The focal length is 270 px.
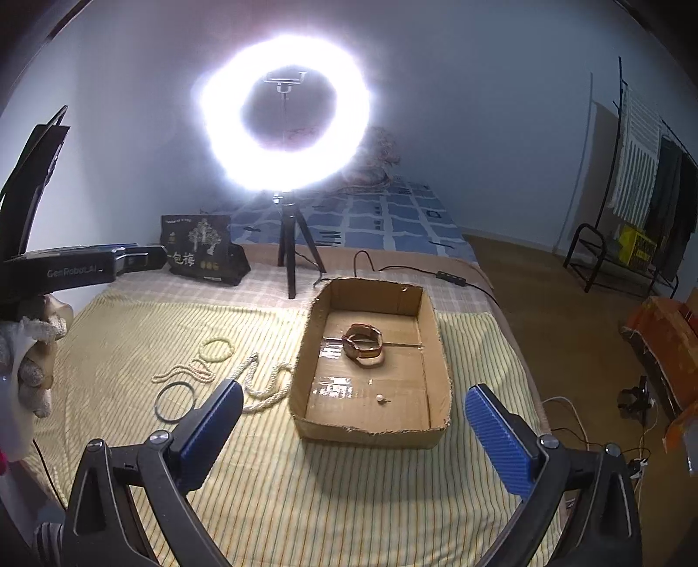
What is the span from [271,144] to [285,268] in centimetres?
28.3

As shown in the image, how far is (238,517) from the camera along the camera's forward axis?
0.20 metres

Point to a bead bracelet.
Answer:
(218,349)

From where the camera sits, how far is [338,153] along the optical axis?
39.4cm

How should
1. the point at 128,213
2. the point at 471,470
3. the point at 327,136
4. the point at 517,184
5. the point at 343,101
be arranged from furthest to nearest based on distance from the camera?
the point at 517,184 > the point at 128,213 > the point at 327,136 > the point at 343,101 > the point at 471,470

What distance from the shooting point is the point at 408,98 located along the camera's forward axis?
1.24 meters

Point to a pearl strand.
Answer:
[188,370]

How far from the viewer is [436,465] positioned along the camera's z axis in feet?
0.86

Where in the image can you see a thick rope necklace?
[256, 392]

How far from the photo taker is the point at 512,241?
1712mm

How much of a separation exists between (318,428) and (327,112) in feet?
1.44

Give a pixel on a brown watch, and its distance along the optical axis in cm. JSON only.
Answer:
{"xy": [364, 345], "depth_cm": 40.6}

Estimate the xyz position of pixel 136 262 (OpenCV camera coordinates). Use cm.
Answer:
(-15.3, -2.9, 14.5)

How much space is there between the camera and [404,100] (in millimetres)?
1252

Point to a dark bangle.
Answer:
[175, 400]

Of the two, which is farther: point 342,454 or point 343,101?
point 343,101

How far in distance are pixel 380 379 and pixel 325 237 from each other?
51.9 cm

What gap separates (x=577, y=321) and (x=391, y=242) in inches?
43.83

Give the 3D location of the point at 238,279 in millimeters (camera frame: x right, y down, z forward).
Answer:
(-244, -53, 546)

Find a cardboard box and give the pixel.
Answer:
(371, 430)

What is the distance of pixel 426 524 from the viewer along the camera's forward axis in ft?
0.67

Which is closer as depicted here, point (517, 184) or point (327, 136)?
point (327, 136)

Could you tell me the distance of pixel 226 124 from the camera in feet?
1.15
